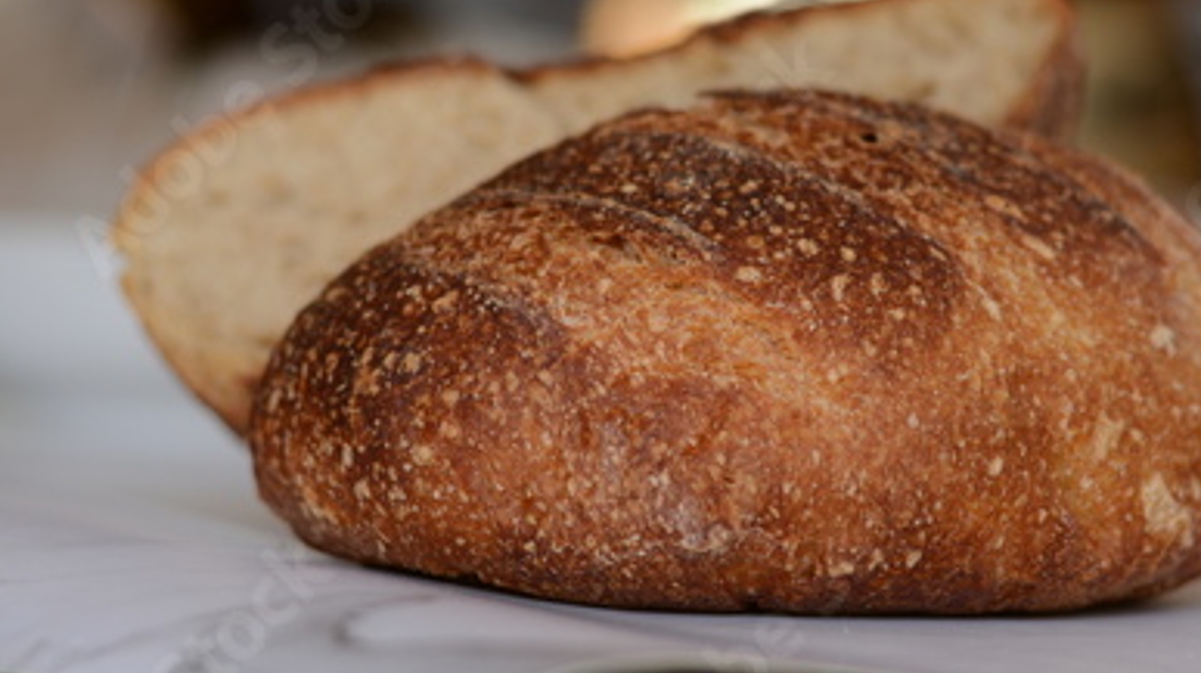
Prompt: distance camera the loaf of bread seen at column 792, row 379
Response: 61.4 centimetres

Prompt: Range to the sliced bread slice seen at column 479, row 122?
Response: 74.2 centimetres

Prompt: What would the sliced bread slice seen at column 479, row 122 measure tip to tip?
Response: 23.8 centimetres

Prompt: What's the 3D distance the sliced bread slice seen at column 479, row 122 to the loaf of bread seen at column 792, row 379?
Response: 15.7 centimetres

